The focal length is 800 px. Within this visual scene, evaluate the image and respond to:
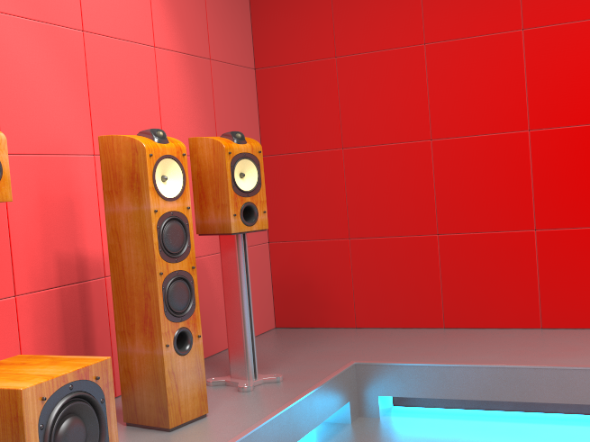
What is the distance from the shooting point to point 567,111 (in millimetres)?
3896

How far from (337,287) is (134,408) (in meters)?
1.85

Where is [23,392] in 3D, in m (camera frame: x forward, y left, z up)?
(2.00, 0.68, -0.43)

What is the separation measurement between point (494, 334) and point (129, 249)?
202cm

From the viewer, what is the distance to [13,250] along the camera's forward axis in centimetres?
282

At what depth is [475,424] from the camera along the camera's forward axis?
3.37 m

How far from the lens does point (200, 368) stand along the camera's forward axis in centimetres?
288

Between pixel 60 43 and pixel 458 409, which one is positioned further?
pixel 458 409

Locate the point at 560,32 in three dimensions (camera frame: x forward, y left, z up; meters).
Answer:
(3.88, -1.29, 0.92)

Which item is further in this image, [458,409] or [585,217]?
[585,217]

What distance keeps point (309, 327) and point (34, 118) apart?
2.15 m

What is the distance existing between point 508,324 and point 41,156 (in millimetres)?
2445

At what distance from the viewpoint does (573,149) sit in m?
3.90

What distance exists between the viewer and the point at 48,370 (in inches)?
86.1

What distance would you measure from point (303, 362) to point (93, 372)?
1.58 m

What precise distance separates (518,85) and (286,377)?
186cm

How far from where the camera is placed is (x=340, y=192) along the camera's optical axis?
442 centimetres

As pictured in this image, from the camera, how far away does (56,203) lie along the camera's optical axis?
3032mm

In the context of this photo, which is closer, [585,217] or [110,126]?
[110,126]

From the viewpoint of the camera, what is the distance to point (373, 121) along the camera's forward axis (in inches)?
170

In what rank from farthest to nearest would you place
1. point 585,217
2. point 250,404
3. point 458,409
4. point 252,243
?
1. point 252,243
2. point 585,217
3. point 458,409
4. point 250,404

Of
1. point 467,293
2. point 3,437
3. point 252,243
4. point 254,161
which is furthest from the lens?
point 252,243

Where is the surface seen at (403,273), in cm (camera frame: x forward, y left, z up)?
(430, -58, -28)
